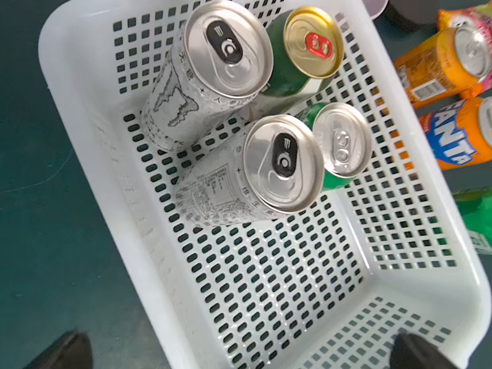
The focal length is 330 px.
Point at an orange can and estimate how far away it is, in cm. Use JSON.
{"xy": [445, 65], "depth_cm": 32.1}
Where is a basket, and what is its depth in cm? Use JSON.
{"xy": [280, 305], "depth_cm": 31.8}
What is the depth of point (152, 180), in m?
0.293
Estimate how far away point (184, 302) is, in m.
0.281
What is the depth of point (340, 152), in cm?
23.1
